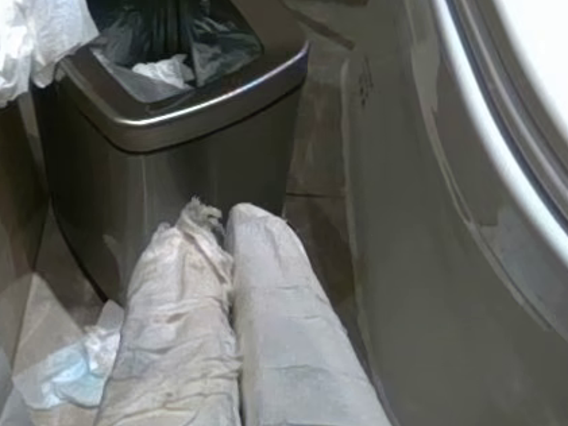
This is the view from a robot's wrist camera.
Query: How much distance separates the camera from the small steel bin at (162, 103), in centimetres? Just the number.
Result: 63.4
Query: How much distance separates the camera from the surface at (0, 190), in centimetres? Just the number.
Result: 73.3
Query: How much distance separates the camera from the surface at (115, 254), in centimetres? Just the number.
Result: 76.9
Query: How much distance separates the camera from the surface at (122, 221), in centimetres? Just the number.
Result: 71.3
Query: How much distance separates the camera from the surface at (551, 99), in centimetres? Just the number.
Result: 42.6
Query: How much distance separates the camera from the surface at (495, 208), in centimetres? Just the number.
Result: 46.1
